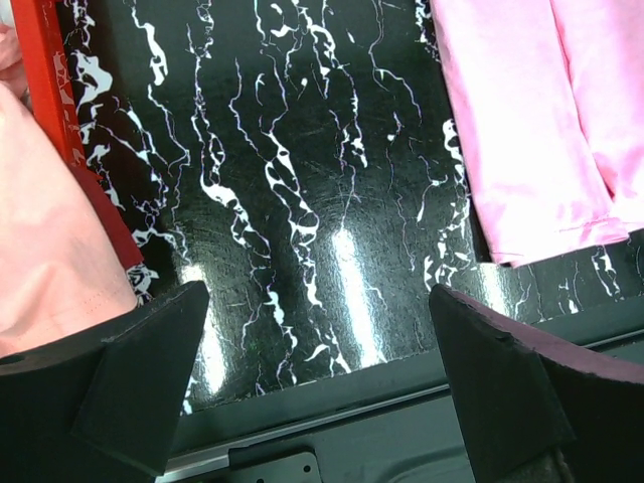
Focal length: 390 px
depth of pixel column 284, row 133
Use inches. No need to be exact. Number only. 13
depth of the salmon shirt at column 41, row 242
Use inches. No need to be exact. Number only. 9
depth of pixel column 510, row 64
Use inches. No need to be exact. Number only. 14
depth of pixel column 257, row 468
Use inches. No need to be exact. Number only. 13
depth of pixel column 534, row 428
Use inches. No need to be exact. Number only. 3
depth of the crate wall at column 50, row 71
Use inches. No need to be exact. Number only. 10
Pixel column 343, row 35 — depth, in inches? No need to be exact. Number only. 14
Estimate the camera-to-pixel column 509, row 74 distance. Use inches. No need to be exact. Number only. 14
